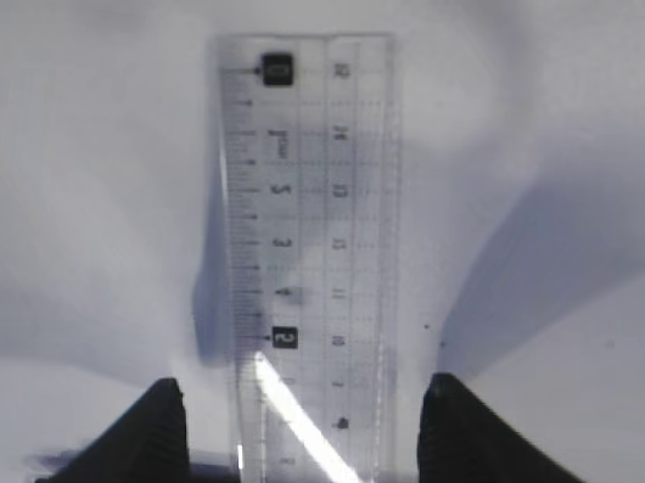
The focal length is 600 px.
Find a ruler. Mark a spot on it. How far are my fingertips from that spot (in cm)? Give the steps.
Where the fingertips would meet: pixel (297, 394), depth ≈ 12.1 cm
Ruler: pixel (308, 106), depth ≈ 10.1 cm
Forward = object depth - fingertip depth = 10.1 - 12.1 = -2.0 cm
Right of the fingertips ≈ 0.2 cm
Down from the fingertips ≈ -5.3 cm
Straight-line distance = √(forward² + right² + down²) = √((-2.0)² + 0.2² + (-5.3)²) = 5.7 cm
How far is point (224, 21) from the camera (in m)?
0.097
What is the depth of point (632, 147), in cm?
10.1
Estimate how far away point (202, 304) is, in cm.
12.4
